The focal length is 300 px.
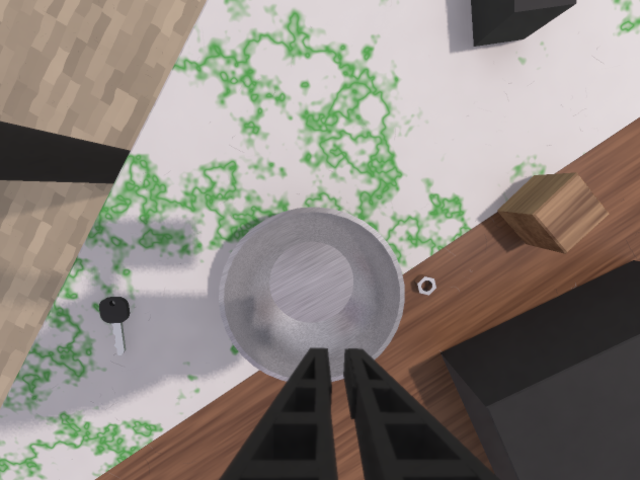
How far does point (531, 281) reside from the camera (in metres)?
0.23

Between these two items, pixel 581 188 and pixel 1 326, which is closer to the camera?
pixel 581 188

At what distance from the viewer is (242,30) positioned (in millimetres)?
188

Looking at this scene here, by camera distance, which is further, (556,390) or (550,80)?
(550,80)

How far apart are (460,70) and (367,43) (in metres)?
0.07

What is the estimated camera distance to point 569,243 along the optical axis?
186mm

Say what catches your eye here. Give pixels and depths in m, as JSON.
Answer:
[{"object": "key", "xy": [115, 318], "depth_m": 0.211}, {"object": "nut", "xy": [428, 288], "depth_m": 0.220}, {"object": "bowl", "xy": [310, 291], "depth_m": 0.214}, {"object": "box", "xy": [562, 385], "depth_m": 0.174}, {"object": "cube", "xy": [553, 212], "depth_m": 0.182}]

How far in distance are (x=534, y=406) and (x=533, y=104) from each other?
197 millimetres

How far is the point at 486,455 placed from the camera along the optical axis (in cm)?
25.1

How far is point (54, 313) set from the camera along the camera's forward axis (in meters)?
0.21

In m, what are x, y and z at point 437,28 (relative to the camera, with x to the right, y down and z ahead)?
(0.078, -0.139, 0.194)

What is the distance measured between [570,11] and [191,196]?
28.4 cm

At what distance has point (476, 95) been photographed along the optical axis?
202mm

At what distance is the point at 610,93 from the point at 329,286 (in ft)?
0.79

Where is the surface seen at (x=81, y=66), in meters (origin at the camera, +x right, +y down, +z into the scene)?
(-0.693, -0.504, 0.860)

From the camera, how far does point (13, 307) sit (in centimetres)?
96.5

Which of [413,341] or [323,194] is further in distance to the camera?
[413,341]

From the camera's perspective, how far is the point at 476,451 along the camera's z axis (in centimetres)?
25.1
